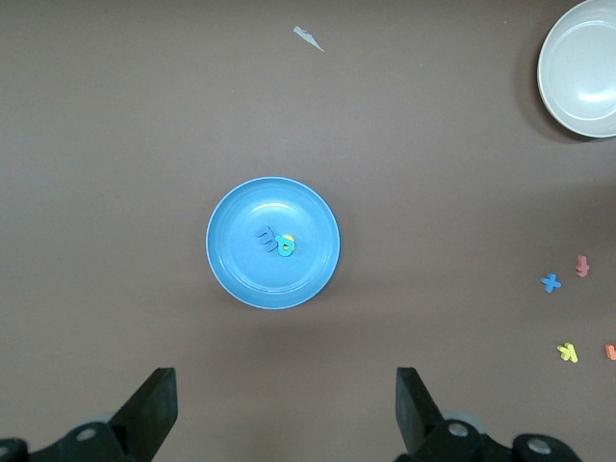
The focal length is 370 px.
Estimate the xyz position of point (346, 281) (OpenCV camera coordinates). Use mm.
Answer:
(56, 72, 584)

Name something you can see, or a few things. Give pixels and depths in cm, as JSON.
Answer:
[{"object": "blue plate", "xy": [274, 243], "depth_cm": 56.7}]

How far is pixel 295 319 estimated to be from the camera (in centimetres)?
58.6

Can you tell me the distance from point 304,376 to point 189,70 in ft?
1.645

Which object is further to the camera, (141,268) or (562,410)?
(562,410)

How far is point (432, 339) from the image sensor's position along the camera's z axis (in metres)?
0.595

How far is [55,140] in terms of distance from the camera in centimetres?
55.1

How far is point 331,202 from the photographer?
1.876 ft

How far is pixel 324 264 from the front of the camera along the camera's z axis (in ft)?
1.851

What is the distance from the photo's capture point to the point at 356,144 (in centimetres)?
56.5

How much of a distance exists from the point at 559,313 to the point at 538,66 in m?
0.384

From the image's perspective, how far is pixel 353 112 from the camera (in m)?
0.560

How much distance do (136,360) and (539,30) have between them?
80.2 centimetres

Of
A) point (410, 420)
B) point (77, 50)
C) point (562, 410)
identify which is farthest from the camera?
point (562, 410)

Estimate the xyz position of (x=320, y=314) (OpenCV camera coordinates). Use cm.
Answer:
(1.6, 12.4, 58.7)

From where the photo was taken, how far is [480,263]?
587 mm

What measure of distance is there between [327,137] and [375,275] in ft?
0.740

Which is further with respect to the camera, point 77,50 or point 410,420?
point 77,50
